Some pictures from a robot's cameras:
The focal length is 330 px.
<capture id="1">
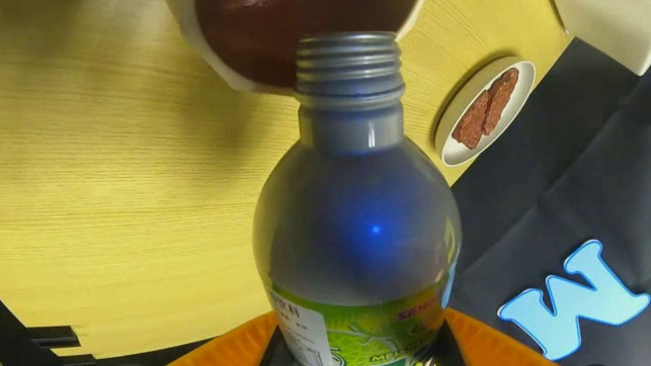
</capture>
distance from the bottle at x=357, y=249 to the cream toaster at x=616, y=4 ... 42.5cm
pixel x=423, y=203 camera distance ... 8.1cm
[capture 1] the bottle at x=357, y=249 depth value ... 7.6cm
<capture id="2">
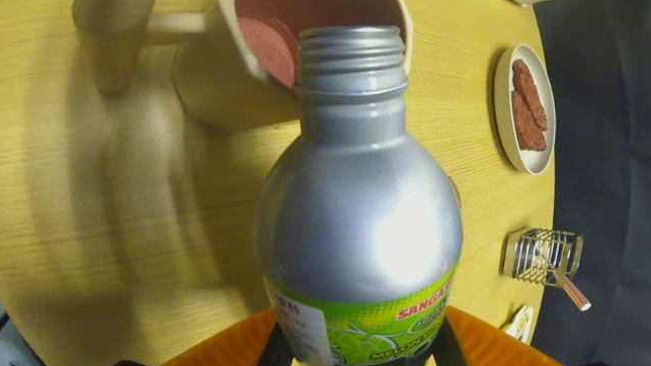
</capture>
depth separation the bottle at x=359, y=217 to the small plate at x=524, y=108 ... 31.6cm
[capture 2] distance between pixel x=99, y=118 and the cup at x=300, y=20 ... 14.1cm
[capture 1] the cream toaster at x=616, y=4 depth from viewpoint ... 20.7cm
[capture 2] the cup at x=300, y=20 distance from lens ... 18.2cm
